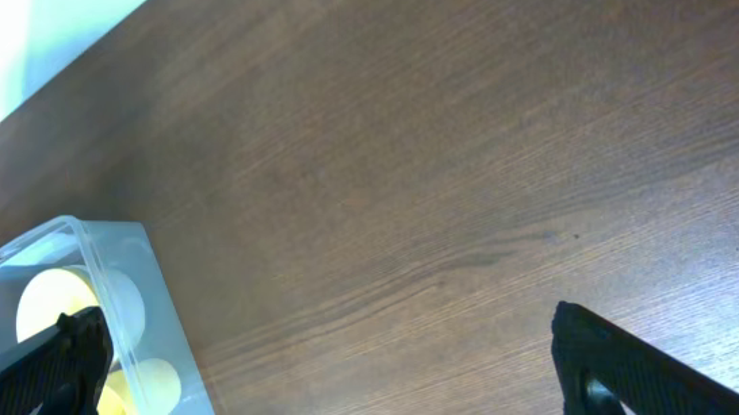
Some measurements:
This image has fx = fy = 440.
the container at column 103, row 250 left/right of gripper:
Left.
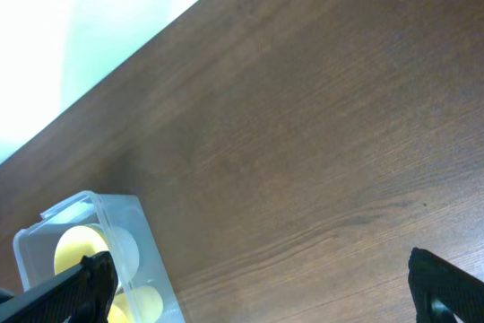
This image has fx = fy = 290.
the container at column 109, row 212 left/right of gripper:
Left.
